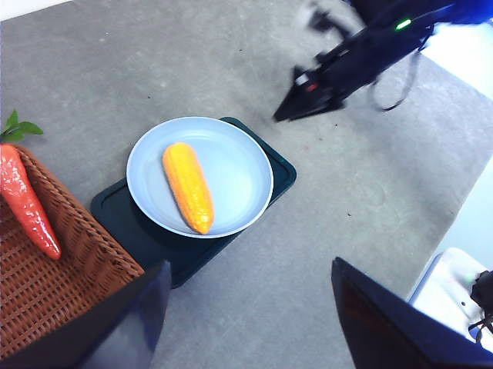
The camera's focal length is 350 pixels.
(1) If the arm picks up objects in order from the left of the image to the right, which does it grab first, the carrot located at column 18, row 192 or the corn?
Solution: The carrot
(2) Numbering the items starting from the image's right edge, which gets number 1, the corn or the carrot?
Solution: The corn
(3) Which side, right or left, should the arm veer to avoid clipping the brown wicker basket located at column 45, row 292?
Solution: Right
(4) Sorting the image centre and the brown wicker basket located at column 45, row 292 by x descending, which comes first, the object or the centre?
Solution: The centre
